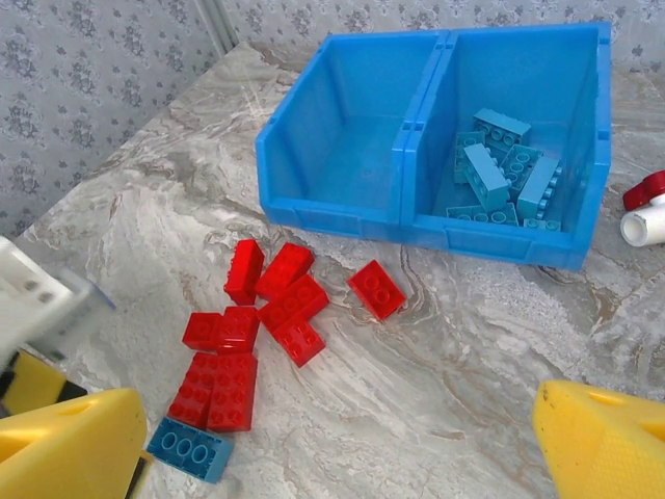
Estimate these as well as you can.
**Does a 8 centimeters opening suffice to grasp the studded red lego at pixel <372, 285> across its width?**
Yes

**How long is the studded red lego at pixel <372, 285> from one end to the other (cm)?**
4.9 centimeters

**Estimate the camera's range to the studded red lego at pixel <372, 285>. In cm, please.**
38.0 centimeters

